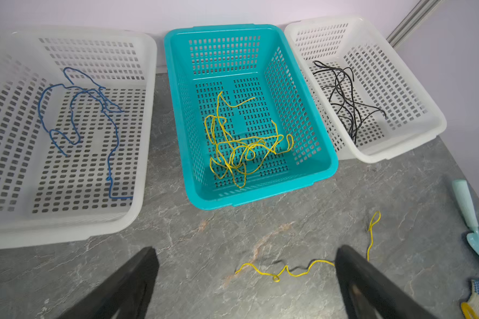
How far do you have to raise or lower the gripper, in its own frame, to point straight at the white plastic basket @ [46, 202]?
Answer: 0.129 metres down
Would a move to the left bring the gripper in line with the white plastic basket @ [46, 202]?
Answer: yes
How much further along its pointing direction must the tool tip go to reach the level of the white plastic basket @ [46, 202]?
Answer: 0.197 metres
